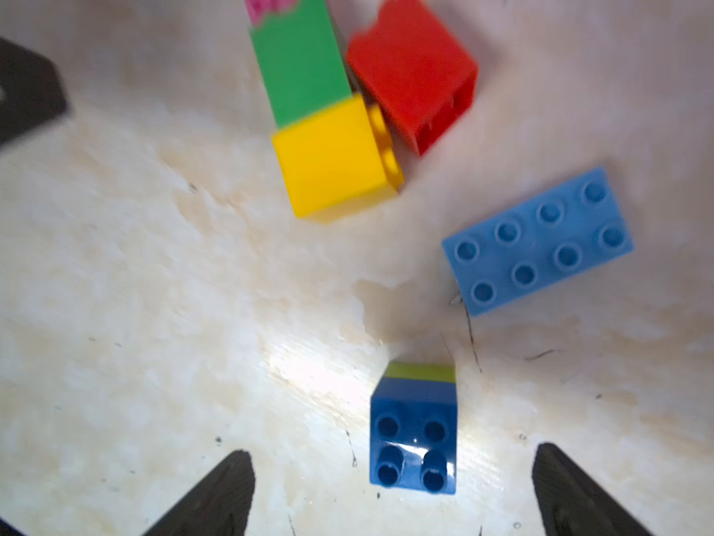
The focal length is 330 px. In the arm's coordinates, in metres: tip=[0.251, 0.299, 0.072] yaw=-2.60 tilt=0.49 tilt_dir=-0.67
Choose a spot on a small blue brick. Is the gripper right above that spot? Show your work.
Small blue brick: at (559, 234)
Going straight down, the gripper lands at: (405, 435)
Gap right in the picture ≈ 0.055 m
Gap up in the picture ≈ 0.067 m
Picture right, in the arm's axes = (cos(yaw), sin(yaw)) = (cos(-2.60), sin(-2.60)) = (-0.857, -0.516)
Picture up, in the arm's axes = (-sin(yaw), cos(yaw)) = (0.516, -0.857)
Move = gap right · picture right + gap up · picture up = 0.055 · (-0.857, -0.516) + 0.067 · (0.516, -0.857) = (-0.013, -0.086) m
Target = tip + move = (0.251, 0.299) + (-0.013, -0.086) = (0.238, 0.213) m
Length of the move = √((-0.013)² + (-0.086)²) = 0.087 m
Lined up (within 0.02 m)? 0.087 ≥ 0.02, so no
